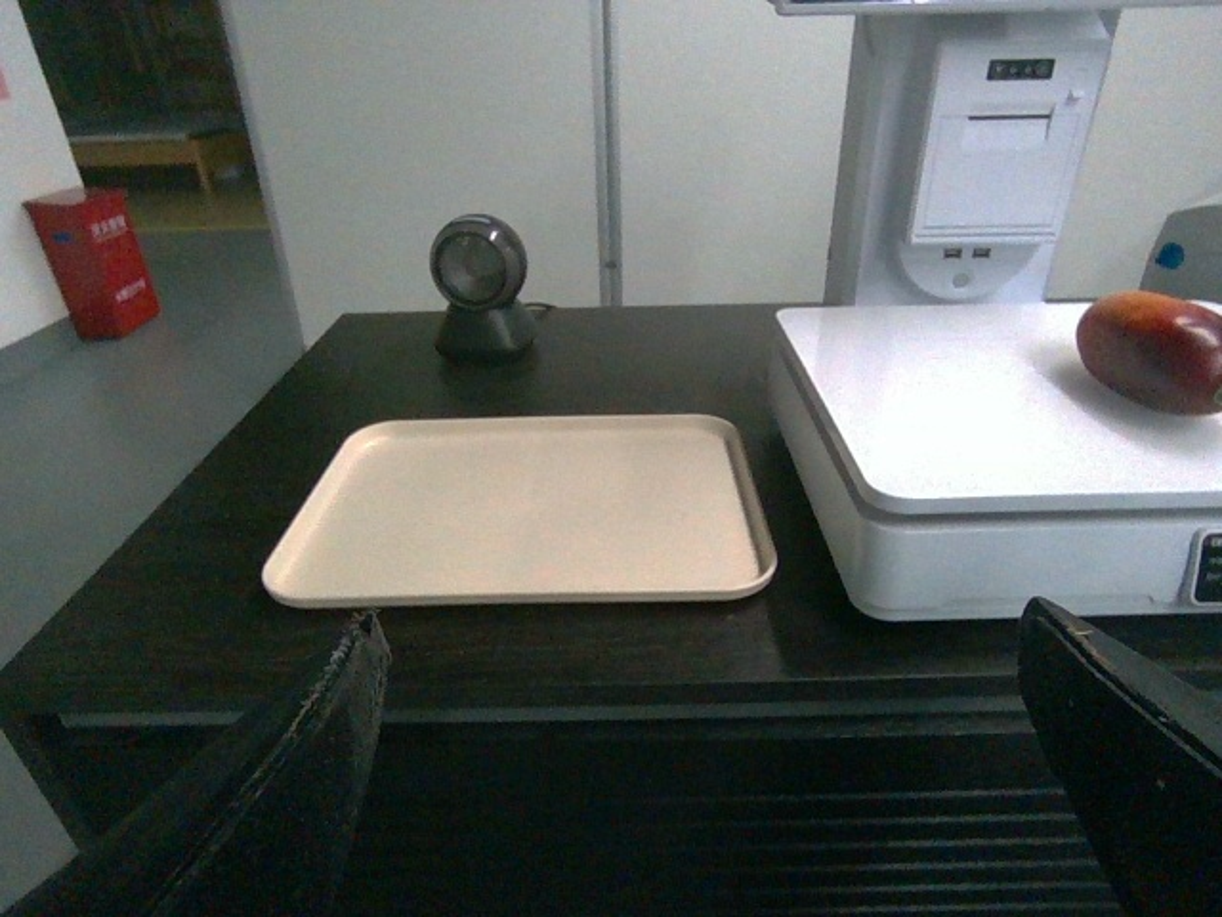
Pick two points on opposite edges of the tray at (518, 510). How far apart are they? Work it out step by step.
Physical span ≈ 30.1 cm
Edge pixels: (299, 514), (759, 506)
Span in pixels = √((759 − 299)² + (514 − 506)²) = 460 px
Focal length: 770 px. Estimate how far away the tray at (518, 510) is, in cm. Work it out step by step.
Distance from the camera = focal length × physical span ÷ span in pixels = 770 × 30.1 ÷ 460 = 50.4 cm
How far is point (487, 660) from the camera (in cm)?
40.2
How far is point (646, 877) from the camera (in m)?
0.438
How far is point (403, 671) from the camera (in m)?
0.397
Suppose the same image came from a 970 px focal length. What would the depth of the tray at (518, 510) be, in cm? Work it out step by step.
Distance from the camera = focal length × physical span ÷ span in pixels = 970 × 30.1 ÷ 460 = 63.5 cm
